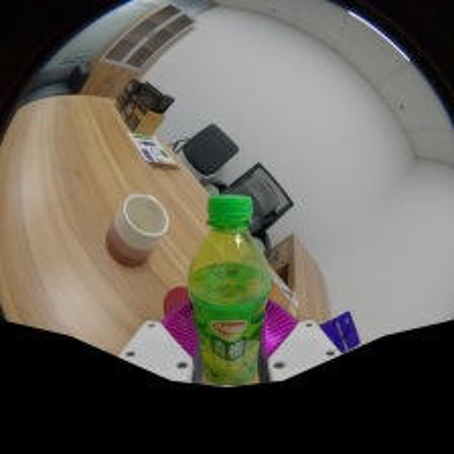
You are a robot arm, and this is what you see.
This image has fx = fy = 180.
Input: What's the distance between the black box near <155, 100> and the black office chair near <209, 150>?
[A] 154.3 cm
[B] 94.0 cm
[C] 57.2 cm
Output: [B] 94.0 cm
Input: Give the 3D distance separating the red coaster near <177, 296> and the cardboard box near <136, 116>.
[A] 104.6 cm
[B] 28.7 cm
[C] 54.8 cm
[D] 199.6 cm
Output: [C] 54.8 cm
